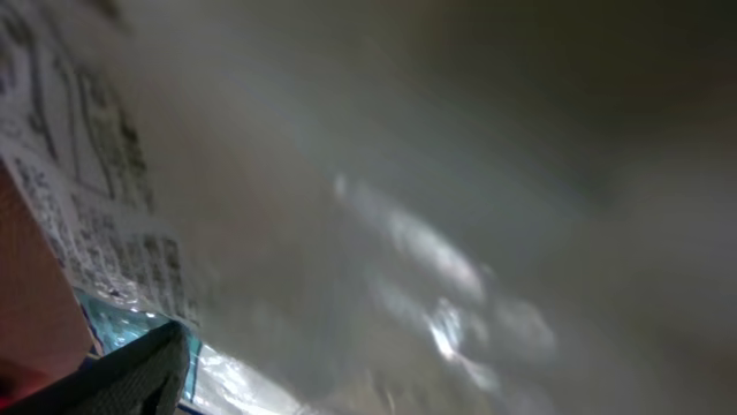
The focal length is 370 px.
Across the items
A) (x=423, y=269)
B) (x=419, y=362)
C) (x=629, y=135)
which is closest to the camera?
(x=629, y=135)

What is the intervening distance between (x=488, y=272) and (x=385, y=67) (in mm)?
60

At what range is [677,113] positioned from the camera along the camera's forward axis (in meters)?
0.063

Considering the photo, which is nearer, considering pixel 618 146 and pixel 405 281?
pixel 618 146

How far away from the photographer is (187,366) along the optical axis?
0.317ft

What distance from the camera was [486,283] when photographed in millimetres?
102

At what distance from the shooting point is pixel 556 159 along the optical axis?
0.242 ft

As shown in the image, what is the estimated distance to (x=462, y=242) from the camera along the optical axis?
9.4cm

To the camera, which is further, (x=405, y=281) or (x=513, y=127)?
(x=405, y=281)

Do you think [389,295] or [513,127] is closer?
[513,127]

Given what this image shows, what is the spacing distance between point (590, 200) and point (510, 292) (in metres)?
0.035

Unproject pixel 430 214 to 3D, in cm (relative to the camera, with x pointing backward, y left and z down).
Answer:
(-9.0, -1.6, 0.2)

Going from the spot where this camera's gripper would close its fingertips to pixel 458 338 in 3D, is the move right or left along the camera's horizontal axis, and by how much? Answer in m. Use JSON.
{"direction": "right", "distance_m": 0.031}

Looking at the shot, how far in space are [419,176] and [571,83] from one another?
0.034 metres

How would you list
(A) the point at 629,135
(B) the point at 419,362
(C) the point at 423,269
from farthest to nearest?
(B) the point at 419,362
(C) the point at 423,269
(A) the point at 629,135

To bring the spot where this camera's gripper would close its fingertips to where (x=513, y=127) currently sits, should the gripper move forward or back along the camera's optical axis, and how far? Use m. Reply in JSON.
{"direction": "back", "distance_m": 0.024}

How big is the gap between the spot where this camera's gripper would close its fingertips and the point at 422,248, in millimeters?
28

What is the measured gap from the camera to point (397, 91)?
72mm

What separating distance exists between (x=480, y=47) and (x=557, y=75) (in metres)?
0.014

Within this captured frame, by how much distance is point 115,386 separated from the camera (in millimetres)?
69

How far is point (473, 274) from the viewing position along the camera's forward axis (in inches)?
3.96

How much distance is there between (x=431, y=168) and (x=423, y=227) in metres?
0.018

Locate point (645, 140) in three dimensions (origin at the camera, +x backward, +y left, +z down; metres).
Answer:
(-0.068, -0.051, -0.012)

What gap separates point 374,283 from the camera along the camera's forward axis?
0.372 feet

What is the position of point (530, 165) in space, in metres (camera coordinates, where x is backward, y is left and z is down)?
(-0.076, -0.034, -0.008)

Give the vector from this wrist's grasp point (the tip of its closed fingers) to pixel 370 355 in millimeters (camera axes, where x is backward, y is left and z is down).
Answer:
(-46, -2, 21)
